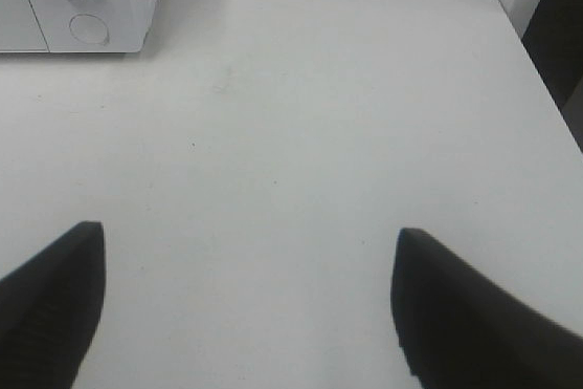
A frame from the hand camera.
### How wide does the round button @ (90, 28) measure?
Measured across, the round button @ (90, 28) comes to 3.4 cm.

